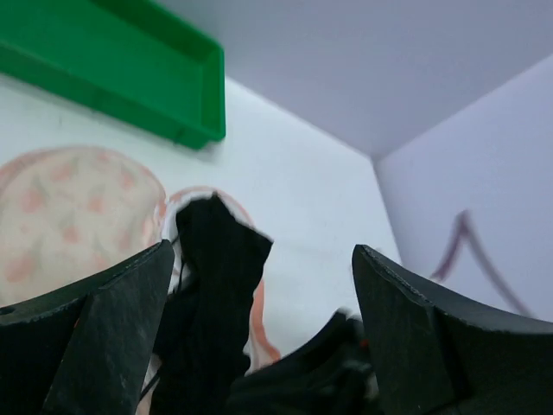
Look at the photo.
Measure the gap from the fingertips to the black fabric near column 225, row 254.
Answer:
12.6 inches
